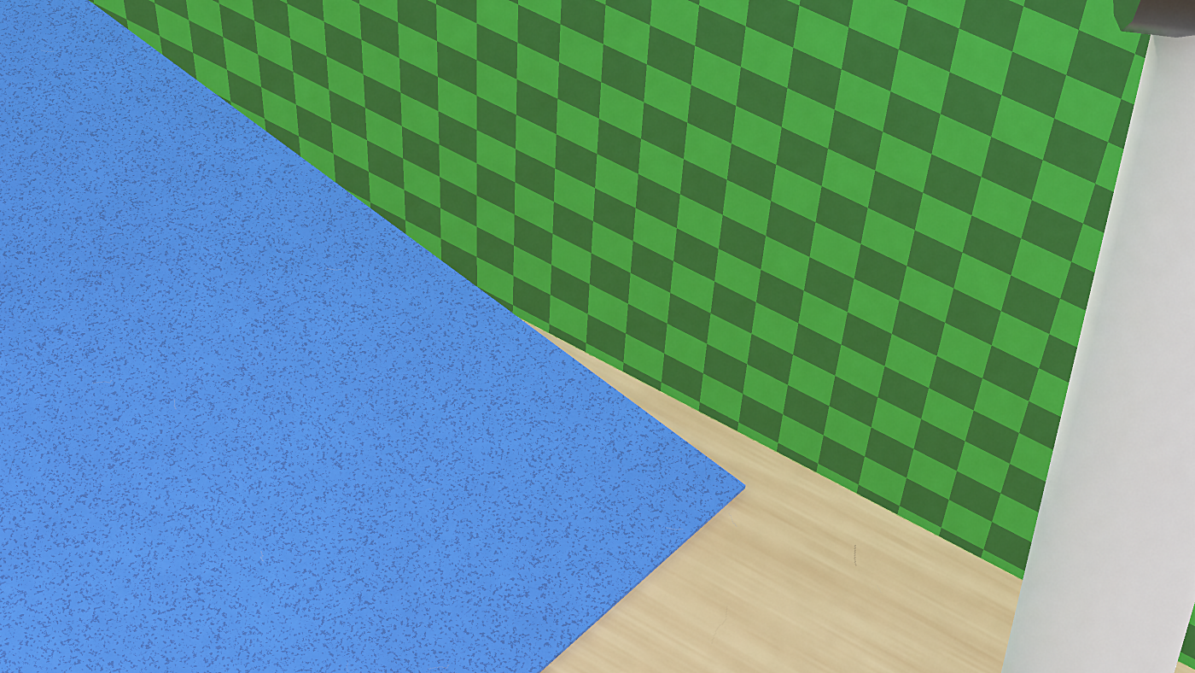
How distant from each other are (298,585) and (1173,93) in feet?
1.630

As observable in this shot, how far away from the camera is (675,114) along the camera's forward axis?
1466mm

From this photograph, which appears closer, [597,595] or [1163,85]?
[1163,85]

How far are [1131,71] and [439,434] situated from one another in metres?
0.469

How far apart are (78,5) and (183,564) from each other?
0.384 meters

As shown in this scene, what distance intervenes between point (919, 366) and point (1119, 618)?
804 millimetres

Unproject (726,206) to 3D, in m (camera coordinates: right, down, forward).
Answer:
(0.089, -0.089, 1.497)

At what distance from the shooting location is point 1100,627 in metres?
0.697

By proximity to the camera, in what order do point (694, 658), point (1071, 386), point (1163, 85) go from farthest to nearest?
point (694, 658), point (1071, 386), point (1163, 85)

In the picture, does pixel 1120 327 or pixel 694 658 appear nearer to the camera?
pixel 1120 327

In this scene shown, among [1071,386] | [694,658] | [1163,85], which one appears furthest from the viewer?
[694,658]

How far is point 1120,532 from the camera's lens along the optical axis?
2.219 feet

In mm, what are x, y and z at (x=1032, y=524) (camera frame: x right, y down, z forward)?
(306, 132, 1535)

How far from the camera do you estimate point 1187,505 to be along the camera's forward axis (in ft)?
2.198

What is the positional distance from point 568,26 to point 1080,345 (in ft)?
2.759

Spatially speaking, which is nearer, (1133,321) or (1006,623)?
(1133,321)

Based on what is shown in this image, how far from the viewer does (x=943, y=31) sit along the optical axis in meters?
1.286

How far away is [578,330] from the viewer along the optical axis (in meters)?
1.691

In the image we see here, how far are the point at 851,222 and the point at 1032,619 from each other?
0.740 m

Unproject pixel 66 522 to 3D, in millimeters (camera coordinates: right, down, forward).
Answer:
(-239, 84, 983)

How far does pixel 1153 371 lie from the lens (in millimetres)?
645

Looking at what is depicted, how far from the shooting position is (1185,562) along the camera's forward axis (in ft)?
2.244

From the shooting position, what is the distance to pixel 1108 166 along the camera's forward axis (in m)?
1.282
